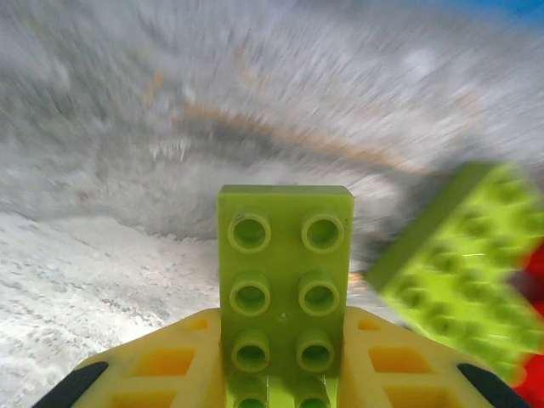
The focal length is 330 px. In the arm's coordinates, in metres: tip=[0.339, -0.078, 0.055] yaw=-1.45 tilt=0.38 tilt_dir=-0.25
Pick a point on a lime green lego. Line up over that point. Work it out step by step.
Lime green lego: pixel (285, 272)
Spot straight below the gripper: (280, 329)
Offset right in the image ≈ -0.001 m
Offset up in the image ≈ 0.020 m
Image right, in the arm's axes = (cos(yaw), sin(yaw)) = (cos(-1.45), sin(-1.45)) = (0.121, -0.993)
Image up, in the arm's axes = (-sin(yaw), cos(yaw)) = (0.993, 0.121)
Move = offset right × image right + offset up × image up = -0.001 × (0.121, -0.993) + 0.020 × (0.993, 0.121) = (0.020, 0.003) m
New position = tip + move = (0.339, -0.078) + (0.020, 0.003) = (0.359, -0.075) m
Length of the move = √(0.020² + 0.003²) = 0.02022 m
Lined up before moving (within 0.02 m)? 0.02022 ≥ 0.02, so no
